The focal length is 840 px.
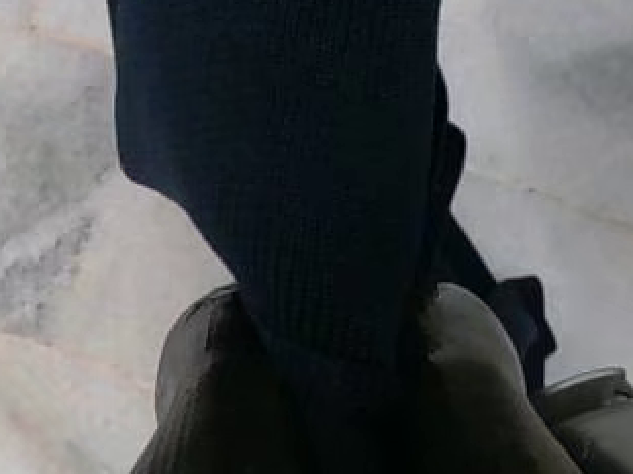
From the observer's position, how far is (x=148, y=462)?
0.200 feet

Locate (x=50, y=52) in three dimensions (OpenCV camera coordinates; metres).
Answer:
(-0.217, -0.150, 0.663)

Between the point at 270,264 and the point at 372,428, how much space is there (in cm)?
1.6

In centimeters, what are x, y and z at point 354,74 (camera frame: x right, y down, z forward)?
(0.3, -1.4, 7.2)

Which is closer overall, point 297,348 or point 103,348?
point 297,348

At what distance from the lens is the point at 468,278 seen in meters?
0.632

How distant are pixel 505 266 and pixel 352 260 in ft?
1.898

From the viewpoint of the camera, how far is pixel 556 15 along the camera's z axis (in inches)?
24.67

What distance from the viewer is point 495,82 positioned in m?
0.627

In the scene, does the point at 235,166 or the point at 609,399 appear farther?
the point at 609,399

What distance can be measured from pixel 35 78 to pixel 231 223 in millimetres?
645

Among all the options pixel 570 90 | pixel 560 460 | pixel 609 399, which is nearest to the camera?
pixel 560 460

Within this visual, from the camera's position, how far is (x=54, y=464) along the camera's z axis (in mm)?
652

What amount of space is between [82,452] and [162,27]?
2.072 ft

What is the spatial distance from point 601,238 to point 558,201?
0.139 feet

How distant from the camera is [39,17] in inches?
26.16

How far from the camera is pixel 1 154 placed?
0.665 m

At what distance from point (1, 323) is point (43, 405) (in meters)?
0.076

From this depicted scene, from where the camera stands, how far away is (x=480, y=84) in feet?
2.059

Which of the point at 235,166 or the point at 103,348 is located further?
the point at 103,348

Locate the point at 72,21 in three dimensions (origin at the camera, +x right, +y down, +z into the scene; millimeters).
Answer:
(-199, -174, 663)

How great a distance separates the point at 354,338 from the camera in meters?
0.068

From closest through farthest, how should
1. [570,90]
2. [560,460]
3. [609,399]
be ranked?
[560,460] < [609,399] < [570,90]
